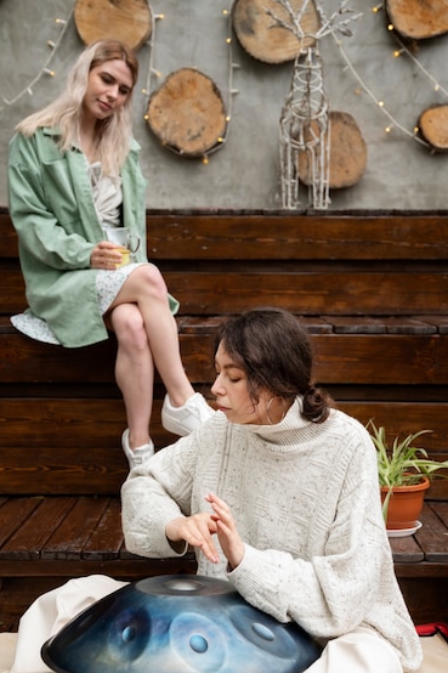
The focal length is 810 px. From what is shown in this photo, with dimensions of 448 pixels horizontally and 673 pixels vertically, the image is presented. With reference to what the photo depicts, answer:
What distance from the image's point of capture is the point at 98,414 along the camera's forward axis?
2.61 m

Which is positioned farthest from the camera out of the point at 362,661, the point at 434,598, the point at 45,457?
the point at 45,457

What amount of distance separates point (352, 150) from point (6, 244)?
6.57 feet

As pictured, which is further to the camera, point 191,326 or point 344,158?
point 344,158

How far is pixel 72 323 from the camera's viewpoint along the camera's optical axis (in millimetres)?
2563

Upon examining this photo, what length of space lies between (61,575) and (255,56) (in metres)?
3.07

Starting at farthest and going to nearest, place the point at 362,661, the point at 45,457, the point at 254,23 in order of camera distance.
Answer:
the point at 254,23 > the point at 45,457 > the point at 362,661

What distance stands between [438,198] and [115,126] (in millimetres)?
2211

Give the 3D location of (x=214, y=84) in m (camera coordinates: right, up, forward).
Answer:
(-0.05, 1.34, 4.30)

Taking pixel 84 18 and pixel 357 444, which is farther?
pixel 84 18

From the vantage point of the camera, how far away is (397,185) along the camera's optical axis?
4.43 m

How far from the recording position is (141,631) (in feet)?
4.64

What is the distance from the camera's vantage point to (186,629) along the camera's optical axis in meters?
1.41

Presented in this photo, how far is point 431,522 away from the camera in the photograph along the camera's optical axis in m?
2.35

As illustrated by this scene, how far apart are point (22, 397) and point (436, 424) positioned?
1.35 meters

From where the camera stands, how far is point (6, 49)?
4.37 m

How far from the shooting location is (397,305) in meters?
3.26

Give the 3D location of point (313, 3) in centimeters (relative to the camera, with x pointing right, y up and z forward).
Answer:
(47, 176, 426)

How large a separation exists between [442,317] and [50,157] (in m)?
1.55

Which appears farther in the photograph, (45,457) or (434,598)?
(45,457)

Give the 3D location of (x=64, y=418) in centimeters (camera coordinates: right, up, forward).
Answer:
(-51, -27, 261)

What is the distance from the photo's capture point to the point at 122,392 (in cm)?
262

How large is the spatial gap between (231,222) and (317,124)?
121 cm
